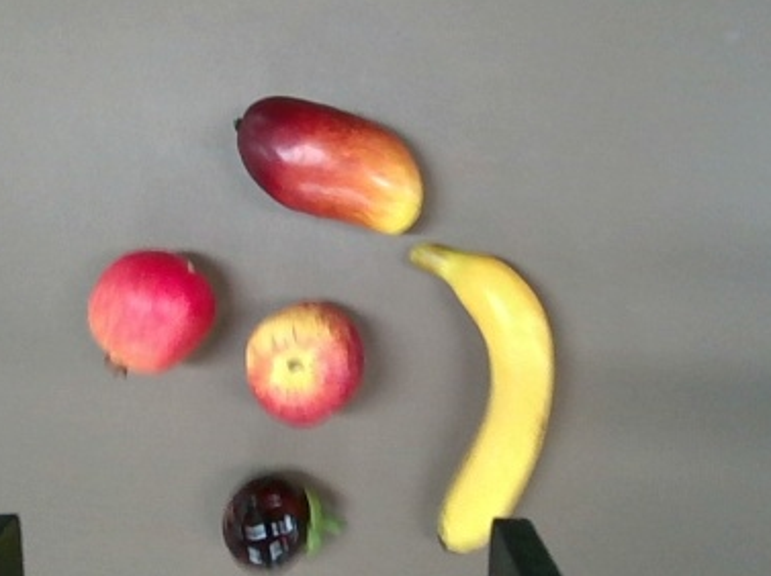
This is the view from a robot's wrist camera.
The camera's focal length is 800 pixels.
Is the fruit group @ (332,164) more than 0.03m in width? Answer: Yes.
In this picture, how far from the camera is the banana @ (506,307)? Tell me briefly. Answer: The banana @ (506,307) lies at roughly 0.461m from the camera.
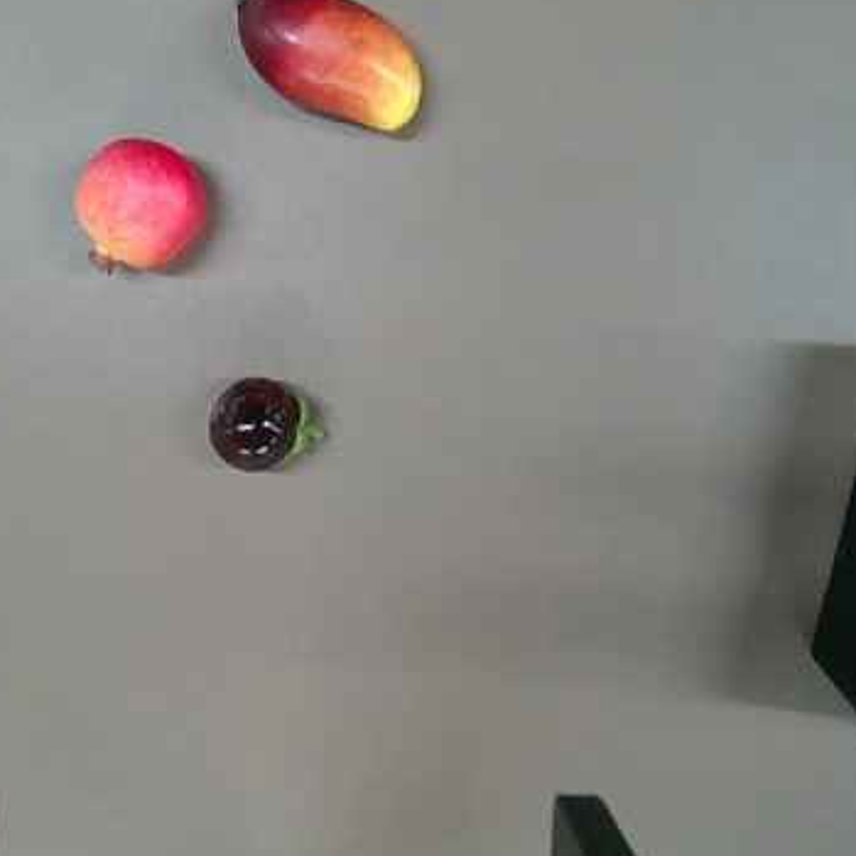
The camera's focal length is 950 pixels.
In this picture, how far from the camera is the fruit group @ (320,47)? Tell me briefly. Answer: The fruit group @ (320,47) lies at roughly 0.561m from the camera.
